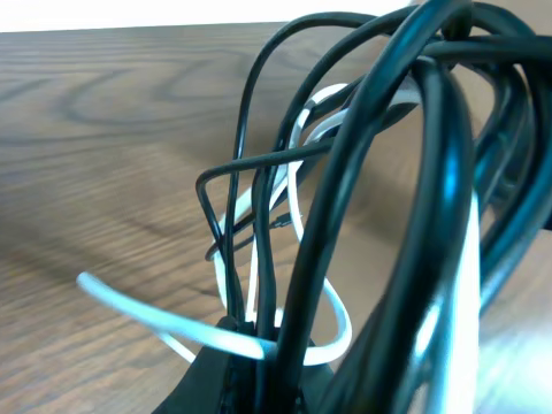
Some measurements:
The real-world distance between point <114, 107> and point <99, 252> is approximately six inches.
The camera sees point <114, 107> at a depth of fifteen inches.
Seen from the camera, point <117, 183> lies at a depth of thirteen inches.
